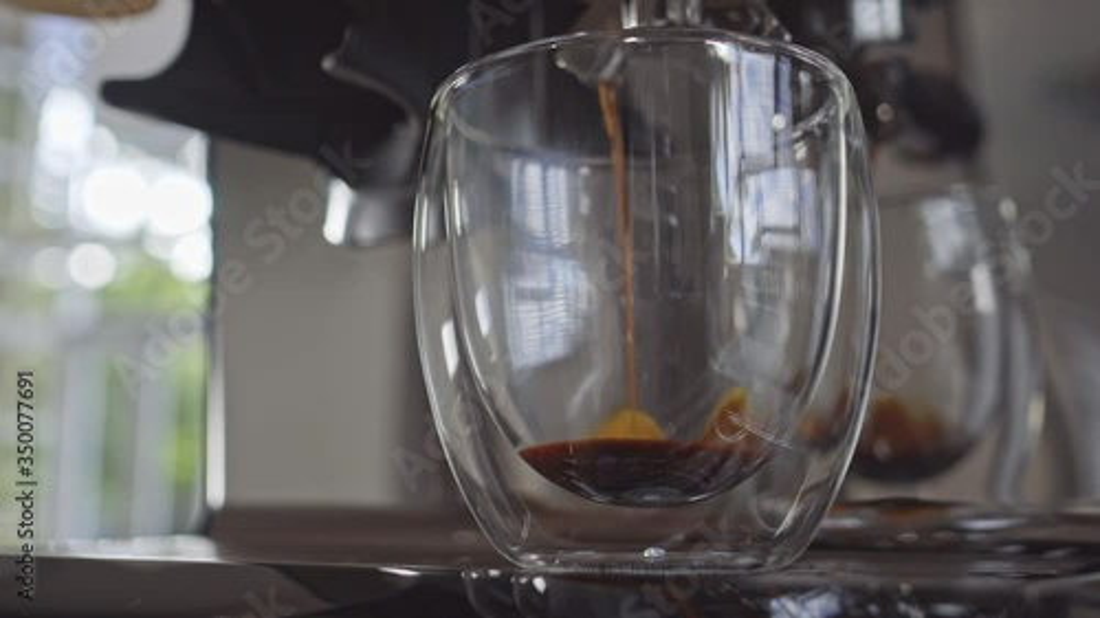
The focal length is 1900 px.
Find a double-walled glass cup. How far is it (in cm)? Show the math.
Location: (647, 298)
Edges: (643, 29), (652, 566)
Size in pixels = √((652 − 643)² + (566 − 29)²) = 537 px
True size ≈ 9.2 cm
Distance from the camera = focal length × true size ÷ size in pixels = 1900 × 9.2 ÷ 537 = 32.6 cm
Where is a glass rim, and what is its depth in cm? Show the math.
Location: (652, 36)
Edges: (436, 89), (832, 62)
Size in pixels = √((832 − 436)² + (89 − 62)²) = 397 px
True size ≈ 6.7 cm
Distance from the camera = focal length × true size ÷ size in pixels = 1900 × 6.7 ÷ 397 = 32.1 cm
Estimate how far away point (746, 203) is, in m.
0.313
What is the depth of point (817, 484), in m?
0.318
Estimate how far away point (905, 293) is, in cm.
42.5
